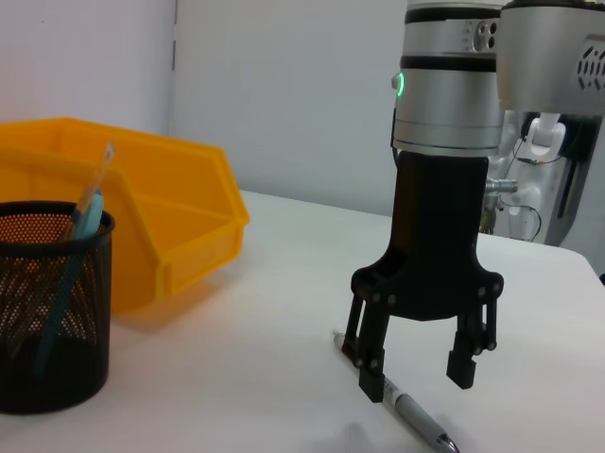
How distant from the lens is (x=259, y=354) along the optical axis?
416mm

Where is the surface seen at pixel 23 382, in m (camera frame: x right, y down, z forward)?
(-0.150, 0.085, 0.319)

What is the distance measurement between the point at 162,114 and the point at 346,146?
280mm

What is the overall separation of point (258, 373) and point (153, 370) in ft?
0.228

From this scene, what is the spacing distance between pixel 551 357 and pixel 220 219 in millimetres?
300

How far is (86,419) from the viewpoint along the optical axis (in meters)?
0.328

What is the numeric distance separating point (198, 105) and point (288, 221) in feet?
0.870

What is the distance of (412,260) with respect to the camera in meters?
0.289

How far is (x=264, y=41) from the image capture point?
0.826 metres

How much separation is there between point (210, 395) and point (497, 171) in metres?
2.010

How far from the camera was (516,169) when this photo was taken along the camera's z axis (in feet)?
5.989

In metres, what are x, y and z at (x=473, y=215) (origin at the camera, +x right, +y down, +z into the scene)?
(0.088, -0.007, 0.286)

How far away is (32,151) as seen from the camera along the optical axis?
42.4 centimetres

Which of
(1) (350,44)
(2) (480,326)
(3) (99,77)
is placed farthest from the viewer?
(1) (350,44)

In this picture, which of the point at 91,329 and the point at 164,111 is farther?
the point at 164,111

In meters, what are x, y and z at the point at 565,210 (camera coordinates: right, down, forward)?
(0.897, -0.061, 1.934)

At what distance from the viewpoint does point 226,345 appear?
1.385 feet

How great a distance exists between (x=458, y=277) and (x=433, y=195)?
48 millimetres

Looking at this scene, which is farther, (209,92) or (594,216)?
(594,216)

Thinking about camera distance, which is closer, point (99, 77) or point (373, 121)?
point (99, 77)

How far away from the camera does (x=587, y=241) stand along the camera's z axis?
194.6 cm

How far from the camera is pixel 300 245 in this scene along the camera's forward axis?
65.2cm

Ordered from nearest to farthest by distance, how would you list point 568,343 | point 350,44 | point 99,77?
point 568,343 → point 99,77 → point 350,44
